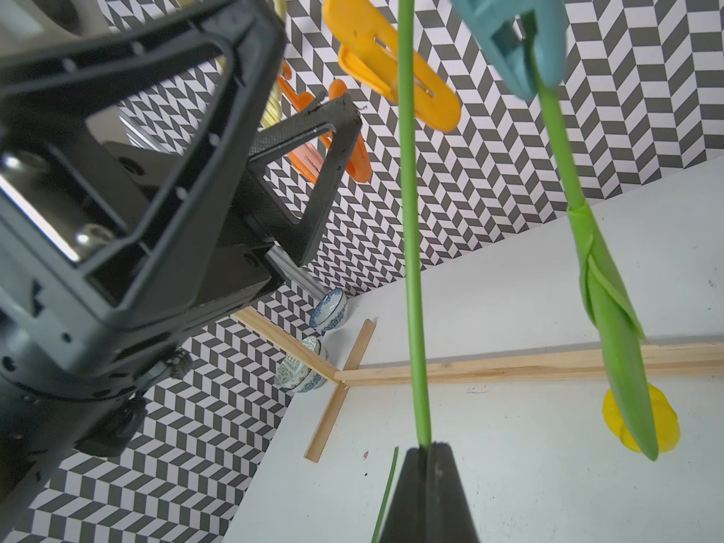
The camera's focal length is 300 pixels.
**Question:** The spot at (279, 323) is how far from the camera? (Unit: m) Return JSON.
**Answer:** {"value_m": 0.847}

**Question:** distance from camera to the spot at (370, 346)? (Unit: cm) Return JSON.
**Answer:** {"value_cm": 62.2}

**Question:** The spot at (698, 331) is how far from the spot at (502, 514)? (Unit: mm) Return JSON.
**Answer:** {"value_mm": 246}

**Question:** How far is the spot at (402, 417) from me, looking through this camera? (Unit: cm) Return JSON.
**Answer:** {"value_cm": 43.5}

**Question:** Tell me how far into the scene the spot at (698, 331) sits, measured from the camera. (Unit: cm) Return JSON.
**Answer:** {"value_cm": 23.3}

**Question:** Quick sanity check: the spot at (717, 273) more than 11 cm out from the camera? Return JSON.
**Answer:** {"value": true}

